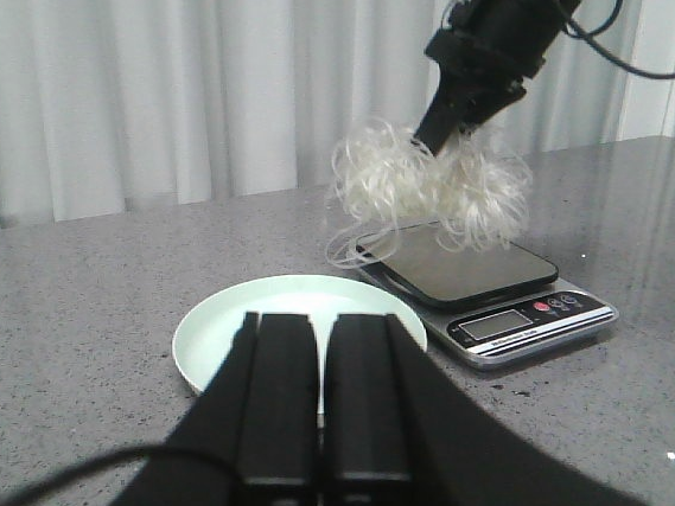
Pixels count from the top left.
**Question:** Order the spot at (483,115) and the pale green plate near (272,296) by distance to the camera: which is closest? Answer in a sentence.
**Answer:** Comparing how far the spot at (483,115) and the pale green plate near (272,296) are from the camera, the nearer is the spot at (483,115).

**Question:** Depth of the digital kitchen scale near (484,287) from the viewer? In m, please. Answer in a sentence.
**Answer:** Relative to the camera, the digital kitchen scale near (484,287) sits at a depth of 0.473 m.

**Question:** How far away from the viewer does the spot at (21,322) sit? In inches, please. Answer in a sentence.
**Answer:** From the viewpoint of this photo, the spot at (21,322) is 18.9 in away.

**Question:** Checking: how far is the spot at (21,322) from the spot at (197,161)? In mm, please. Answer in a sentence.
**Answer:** The distance separating the spot at (21,322) and the spot at (197,161) is roughly 330 mm.

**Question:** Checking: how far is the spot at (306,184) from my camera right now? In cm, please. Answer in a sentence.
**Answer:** The spot at (306,184) has a depth from the camera of 84.0 cm.

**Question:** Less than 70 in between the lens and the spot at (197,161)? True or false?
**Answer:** True.

